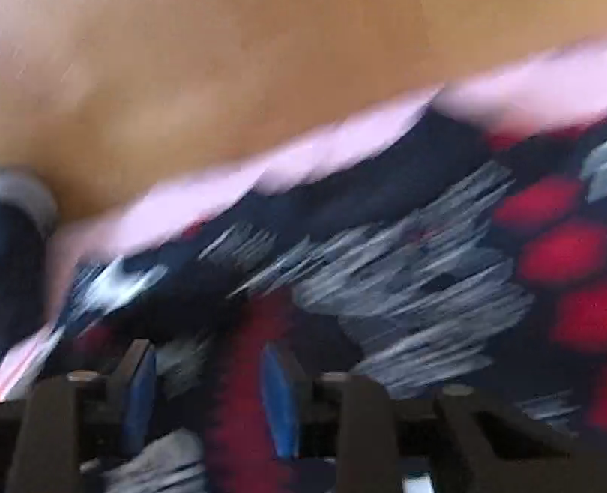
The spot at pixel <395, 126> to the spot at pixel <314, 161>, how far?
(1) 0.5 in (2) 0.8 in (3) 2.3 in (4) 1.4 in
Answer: 3
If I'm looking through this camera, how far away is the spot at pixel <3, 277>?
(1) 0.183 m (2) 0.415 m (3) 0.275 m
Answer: 2
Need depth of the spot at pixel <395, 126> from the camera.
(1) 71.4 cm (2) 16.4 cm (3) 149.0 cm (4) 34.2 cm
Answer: 4
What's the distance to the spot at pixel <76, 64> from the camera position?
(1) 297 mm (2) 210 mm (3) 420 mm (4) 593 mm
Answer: 3
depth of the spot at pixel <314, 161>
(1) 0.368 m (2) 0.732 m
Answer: 1
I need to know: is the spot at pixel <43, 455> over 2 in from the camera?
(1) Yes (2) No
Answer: 1
